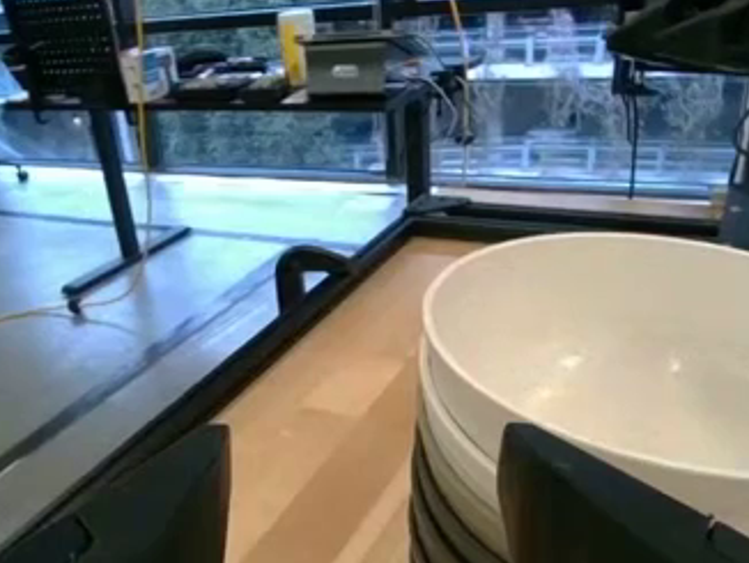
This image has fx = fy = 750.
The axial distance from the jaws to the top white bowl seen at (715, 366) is 16.8 centimetres.
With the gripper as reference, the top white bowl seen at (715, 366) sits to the right.
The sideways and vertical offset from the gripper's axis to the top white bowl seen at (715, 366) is 15.0 centimetres right and 5.6 centimetres down.
